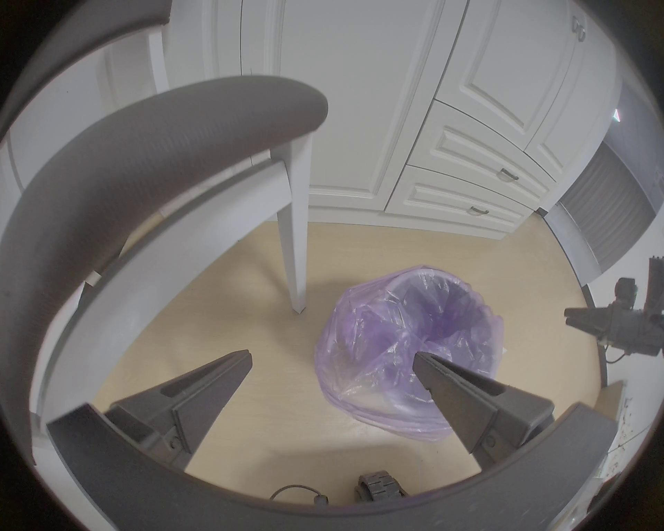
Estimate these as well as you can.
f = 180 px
[request] Work out how far the surface at (218, 217) is from the camera's viewpoint. Tell me briefly.
[reply] 99mm.
[request] depth check: the surface at (303, 300) vs the surface at (484, 323), which is farther
Tell me briefly.
[reply] Farther: the surface at (303, 300)
[request] How much farther than the surface at (269, 146) is the surface at (306, 311) from the camera? Tell me briefly.
[reply] Around 374mm, I think.
[request] Work out how far the surface at (217, 294) is from the camera's viewpoint. Answer in a sentence.
[reply] The depth is 435mm.
[request] What's the length of the vector from the surface at (269, 146) to the surface at (217, 294)? Tell me briefly.
[reply] Roughly 477mm in a straight line.
[request] Give me the depth of the surface at (458, 162). Tell me briefly.
[reply] Close to 402mm.
